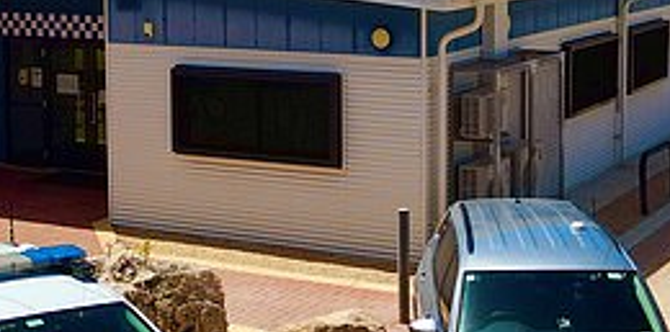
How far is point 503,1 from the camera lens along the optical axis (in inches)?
754

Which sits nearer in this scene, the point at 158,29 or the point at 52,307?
the point at 52,307

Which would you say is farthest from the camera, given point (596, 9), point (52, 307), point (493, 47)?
point (596, 9)

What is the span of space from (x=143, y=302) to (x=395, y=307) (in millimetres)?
3112

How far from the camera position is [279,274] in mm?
17553

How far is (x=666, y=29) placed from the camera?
2763 centimetres

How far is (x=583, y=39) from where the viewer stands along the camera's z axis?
23233mm

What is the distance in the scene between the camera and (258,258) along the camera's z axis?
1827 cm

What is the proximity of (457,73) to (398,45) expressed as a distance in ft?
3.25

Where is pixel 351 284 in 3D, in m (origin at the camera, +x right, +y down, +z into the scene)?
(0.18, 1.25, 17.06)

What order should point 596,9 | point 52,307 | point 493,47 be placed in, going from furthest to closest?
point 596,9
point 493,47
point 52,307

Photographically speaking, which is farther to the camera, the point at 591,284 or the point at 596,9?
the point at 596,9

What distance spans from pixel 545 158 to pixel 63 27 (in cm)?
728

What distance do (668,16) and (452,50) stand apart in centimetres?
1092

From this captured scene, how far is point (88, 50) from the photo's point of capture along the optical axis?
23376 mm

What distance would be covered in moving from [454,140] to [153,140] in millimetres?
3754

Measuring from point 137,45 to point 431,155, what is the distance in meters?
3.96

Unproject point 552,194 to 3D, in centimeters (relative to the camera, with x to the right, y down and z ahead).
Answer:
(290, 37, 2138)

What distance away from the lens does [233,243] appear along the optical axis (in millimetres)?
18998

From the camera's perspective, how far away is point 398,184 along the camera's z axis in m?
17.9

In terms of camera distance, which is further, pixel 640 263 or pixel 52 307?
pixel 640 263

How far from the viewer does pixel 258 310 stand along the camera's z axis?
15966mm

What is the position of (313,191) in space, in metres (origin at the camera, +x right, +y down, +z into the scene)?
(-0.25, 0.30, 18.50)
